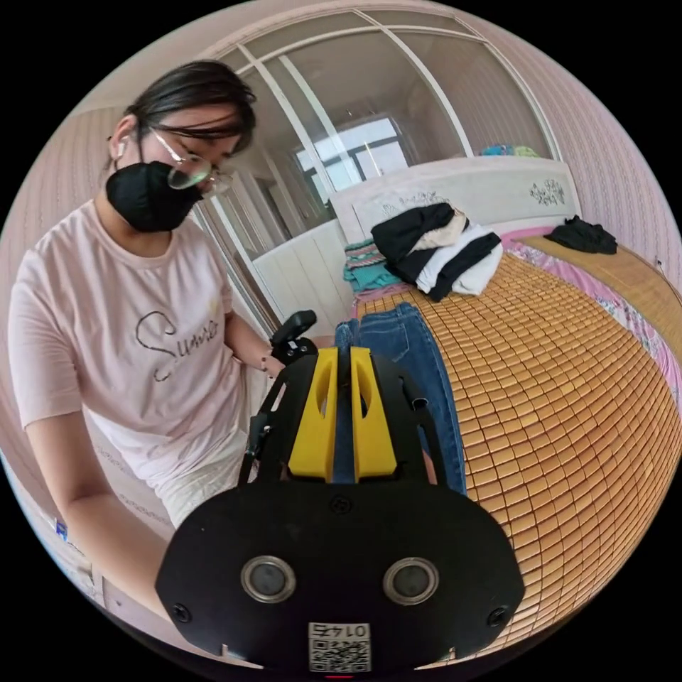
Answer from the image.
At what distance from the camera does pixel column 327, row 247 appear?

130 centimeters.

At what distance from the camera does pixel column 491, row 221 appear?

87 centimeters.

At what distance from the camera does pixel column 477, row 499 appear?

22 centimeters.

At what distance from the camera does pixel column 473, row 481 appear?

25 centimeters.

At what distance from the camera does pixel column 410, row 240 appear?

60 centimeters.

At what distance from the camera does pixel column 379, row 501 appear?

4 centimeters.

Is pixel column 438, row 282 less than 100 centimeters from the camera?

Yes.

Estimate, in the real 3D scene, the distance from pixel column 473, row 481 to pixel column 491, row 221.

139 centimeters.

